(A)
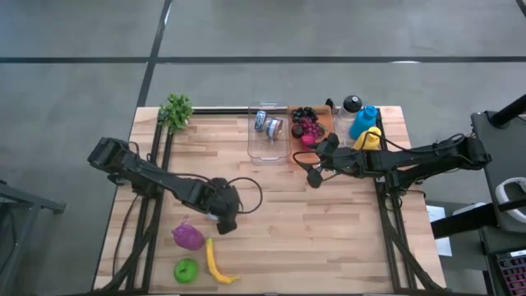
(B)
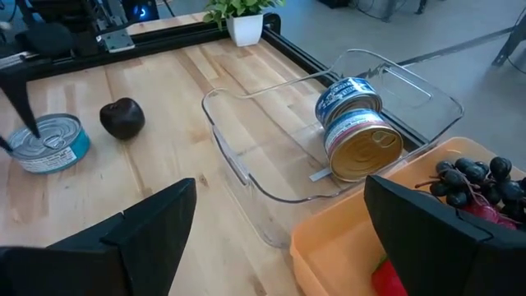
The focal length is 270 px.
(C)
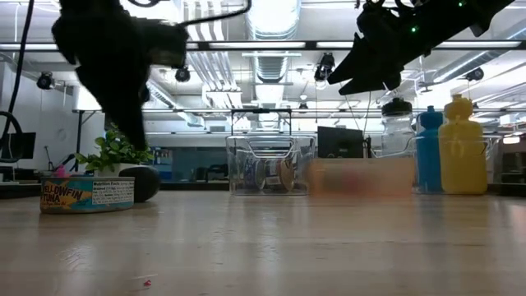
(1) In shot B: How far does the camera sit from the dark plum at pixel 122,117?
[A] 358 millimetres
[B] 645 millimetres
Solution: A
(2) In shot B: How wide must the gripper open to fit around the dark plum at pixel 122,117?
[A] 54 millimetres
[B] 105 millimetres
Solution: A
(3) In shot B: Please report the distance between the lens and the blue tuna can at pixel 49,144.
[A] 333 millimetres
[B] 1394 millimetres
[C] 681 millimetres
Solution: A
